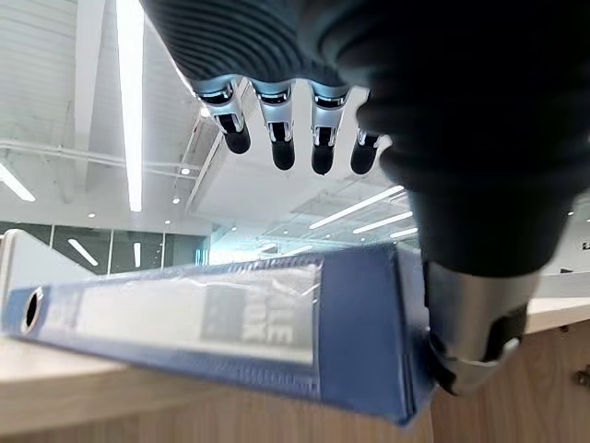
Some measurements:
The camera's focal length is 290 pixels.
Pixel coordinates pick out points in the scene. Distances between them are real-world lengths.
the spot at 283,334 ↔ the spot at 245,297 distance: 0.8 inches
distance from the spot at 404,161 to the spot at 285,292: 2.1 inches
deeper object, the spot at 404,161 vs the spot at 283,334: The spot at 283,334
the spot at 44,395 distance from lens: 3.7 inches
nearest pick (the spot at 245,297, the spot at 441,248): The spot at 441,248
spatial distance the spot at 463,319 to the spot at 44,395: 5.1 inches
range to the spot at 463,319: 2.8 inches
the spot at 285,292 distance from viewpoint: 3.7 inches
